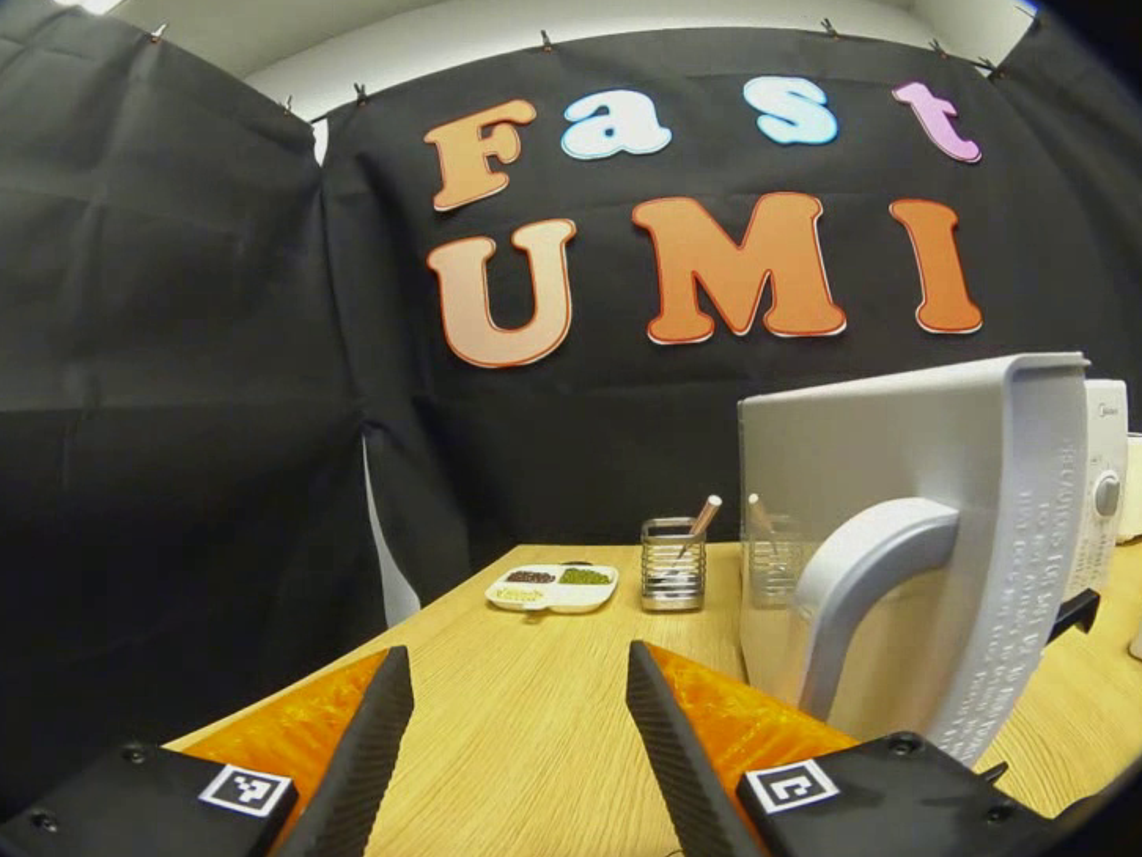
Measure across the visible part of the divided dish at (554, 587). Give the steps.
Actual span ≈ 16.8 cm
Opposite edges: (488, 588), (615, 588)
Apparent span = 615 - 488 = 127 px
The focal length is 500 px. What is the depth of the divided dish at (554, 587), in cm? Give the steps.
Distance = focal length · actual span / apparent span = 500 · 16.8 / 127 = 66.1 cm
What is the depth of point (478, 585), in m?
0.70
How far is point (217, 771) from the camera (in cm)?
6.3
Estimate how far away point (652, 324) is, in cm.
87.2
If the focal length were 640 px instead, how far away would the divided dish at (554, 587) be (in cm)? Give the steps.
Distance = focal length · actual span / apparent span = 640 · 16.8 / 127 = 84.7 cm
